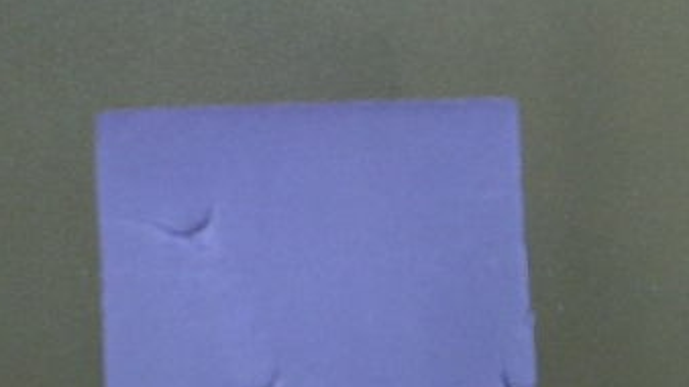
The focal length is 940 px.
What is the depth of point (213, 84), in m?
0.193
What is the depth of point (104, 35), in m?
0.193
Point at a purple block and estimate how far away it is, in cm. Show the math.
Location: (316, 320)
Edges: (105, 327), (529, 306)
Span in pixels = √((529 − 105)² + (327 − 306)²) = 425 px
Real span ≈ 6.0 cm
Depth = focal length × real span ÷ span in pixels = 940 × 6.0 ÷ 425 = 13.3 cm
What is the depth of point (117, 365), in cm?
13.0
